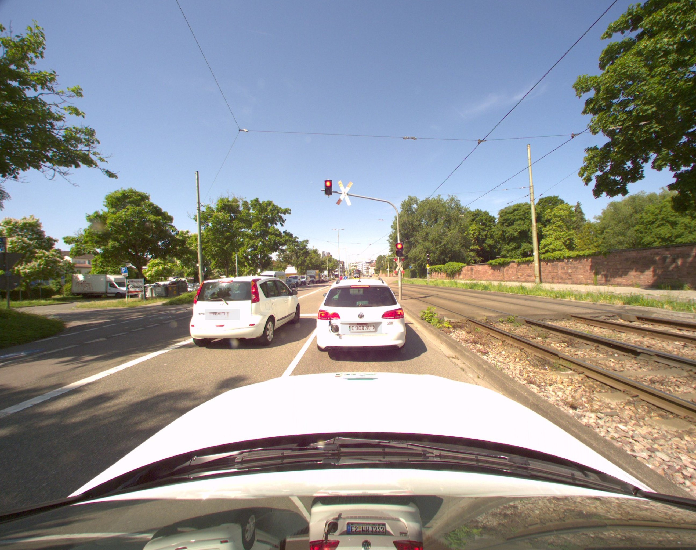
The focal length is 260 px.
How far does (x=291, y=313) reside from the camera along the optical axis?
24.7 feet

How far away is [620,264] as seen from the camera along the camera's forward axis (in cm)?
1435

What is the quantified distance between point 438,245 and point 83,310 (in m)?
48.8

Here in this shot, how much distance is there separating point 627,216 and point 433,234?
156 feet

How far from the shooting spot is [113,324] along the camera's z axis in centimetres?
1064

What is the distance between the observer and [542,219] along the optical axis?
78290 mm

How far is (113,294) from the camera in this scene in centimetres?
3399

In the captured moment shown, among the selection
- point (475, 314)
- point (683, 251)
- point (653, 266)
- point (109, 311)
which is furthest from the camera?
point (109, 311)

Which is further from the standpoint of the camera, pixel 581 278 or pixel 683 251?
pixel 581 278

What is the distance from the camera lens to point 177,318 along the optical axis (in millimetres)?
11452

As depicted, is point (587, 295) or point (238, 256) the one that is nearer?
point (587, 295)

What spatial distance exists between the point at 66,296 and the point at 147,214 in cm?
2997

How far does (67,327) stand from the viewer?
32.3 feet

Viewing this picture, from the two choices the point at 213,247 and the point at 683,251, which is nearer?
the point at 683,251

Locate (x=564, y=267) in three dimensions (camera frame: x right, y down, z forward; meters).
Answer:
(14.81, -0.40, 18.27)

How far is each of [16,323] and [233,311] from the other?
878 cm

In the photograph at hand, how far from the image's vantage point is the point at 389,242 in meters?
63.4

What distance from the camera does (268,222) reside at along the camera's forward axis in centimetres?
3423

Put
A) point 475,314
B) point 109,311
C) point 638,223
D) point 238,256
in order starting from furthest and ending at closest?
point 638,223, point 238,256, point 109,311, point 475,314

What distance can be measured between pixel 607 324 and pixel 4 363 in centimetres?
1381

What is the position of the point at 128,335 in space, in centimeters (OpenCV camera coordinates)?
(-669, 181, 776)

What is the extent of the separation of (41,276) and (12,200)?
67.2 ft

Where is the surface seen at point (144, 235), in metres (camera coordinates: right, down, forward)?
(-18.74, -3.40, 23.45)
